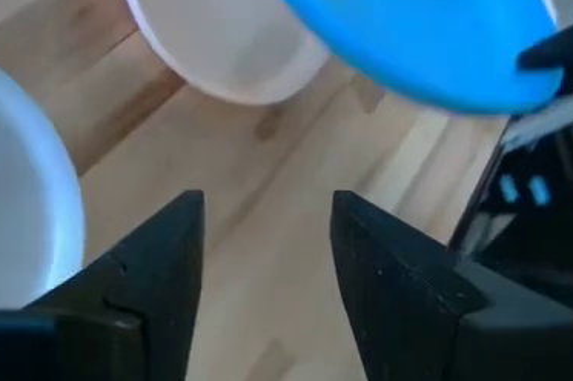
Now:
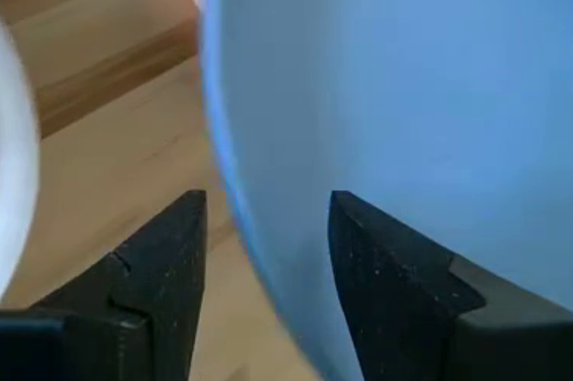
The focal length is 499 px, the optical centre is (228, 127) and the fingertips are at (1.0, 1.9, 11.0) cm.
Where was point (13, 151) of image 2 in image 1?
[60, 191]
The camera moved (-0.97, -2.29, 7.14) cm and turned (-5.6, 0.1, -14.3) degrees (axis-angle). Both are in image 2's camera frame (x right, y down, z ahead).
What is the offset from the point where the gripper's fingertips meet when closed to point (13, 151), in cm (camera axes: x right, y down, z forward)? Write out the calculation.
Same point in image 1: (60, 191)
Lens distortion: small
Without the rotation = (60, 191) rotated by (5.6, -0.1, 14.3) degrees = (55, 99)
Disparity in y = 99 - 151 = -52 px
Pixels from centre = 99 - 127 = -28 px
Depth = (focal length * move down - pixels from centre * move ahead) / disparity = (499 * (-2.29) - (-28) * 7.14) / (-52) = (-1142.71 - (-199.92)) / (-52) = -942.79 / (-52) = 18.1 cm
Right of the camera = (x - centre x) * depth / focal length = (13 - 228) * 18.1 / 499 = -7.8 cm
Down from the camera = (y - centre y) * depth / focal length = (151 - 127) * 18.1 / 499 = 0.9 cm
Offset = (right, down, depth) - fingertips = (-7.8, 0.9, 18.1) - (1.0, 1.9, 11.0) = (-8.8, -1.0, 7.1) cm
Between the fingers? no
